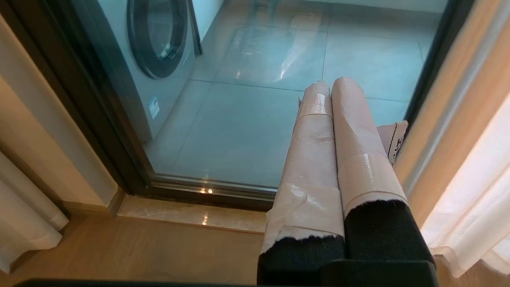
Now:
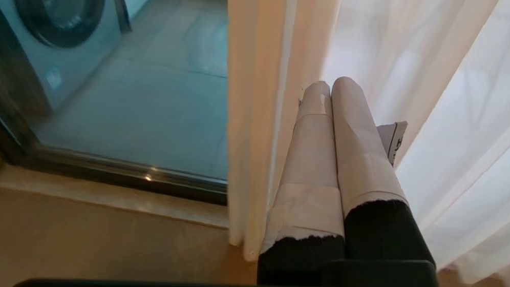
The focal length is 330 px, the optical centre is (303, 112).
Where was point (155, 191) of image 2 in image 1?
[258, 206]
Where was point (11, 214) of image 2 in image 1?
[139, 239]
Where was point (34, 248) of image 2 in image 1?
[165, 269]
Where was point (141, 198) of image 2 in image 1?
[247, 214]
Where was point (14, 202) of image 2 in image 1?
[138, 228]
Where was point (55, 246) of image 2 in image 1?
[182, 266]
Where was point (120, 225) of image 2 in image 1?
[234, 242]
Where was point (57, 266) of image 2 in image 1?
out of view
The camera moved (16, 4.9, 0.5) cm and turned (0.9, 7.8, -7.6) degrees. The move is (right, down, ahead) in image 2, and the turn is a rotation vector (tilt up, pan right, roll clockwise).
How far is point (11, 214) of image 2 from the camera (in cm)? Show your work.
Match in image 1: (139, 239)
Lens distortion: small
Corrected for the turn = (139, 239) rotated by (-0.9, -7.8, 7.6) degrees = (60, 228)
Disparity in x = 60 - 11 = 49 px
Pixels from centre = 60 - 303 = -243 px
Depth = (focal length · move right - pixels from centre · move ahead) / disparity = (330 · 16 - (-243) · 0.5) / 49 = (5280 - (-121.5)) / 49 = 5401.5 / 49 = 110.2 cm
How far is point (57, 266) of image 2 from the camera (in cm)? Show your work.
Match in image 1: out of view, so can't triangulate
Depth ≈ 97.7 cm
